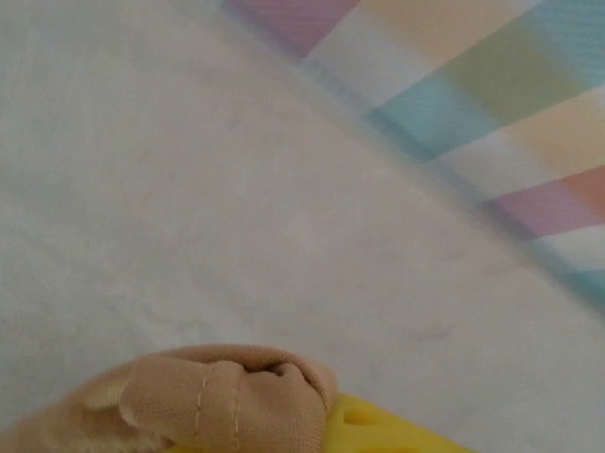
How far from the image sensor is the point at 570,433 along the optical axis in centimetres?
54.4

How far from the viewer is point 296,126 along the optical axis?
0.439 metres

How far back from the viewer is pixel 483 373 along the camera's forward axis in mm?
495

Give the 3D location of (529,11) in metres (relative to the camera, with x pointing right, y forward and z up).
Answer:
(0.161, 0.344, 0.152)

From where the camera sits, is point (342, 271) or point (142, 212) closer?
point (142, 212)

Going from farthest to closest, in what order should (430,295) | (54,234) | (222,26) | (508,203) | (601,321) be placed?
1. (601,321)
2. (508,203)
3. (430,295)
4. (222,26)
5. (54,234)

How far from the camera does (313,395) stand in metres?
0.077

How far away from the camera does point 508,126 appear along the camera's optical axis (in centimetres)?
44.6

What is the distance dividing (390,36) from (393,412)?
0.327 m

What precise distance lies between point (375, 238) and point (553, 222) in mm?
232

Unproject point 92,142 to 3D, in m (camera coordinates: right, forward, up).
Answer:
(-0.150, 0.352, 0.060)

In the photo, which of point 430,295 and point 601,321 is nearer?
point 430,295

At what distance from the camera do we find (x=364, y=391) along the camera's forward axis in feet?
1.389

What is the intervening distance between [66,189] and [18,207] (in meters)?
0.032

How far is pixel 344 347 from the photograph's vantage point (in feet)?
1.384

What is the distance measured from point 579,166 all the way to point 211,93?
34.4 cm

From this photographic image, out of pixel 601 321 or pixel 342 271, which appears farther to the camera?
pixel 601 321

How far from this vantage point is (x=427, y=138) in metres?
0.502

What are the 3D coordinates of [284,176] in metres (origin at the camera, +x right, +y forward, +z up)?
(-0.015, 0.424, 0.043)

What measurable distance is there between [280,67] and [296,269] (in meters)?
0.183

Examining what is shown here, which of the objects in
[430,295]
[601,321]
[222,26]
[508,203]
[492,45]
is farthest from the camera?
[601,321]

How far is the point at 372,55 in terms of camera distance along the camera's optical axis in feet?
1.425

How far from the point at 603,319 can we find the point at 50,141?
64.7 centimetres
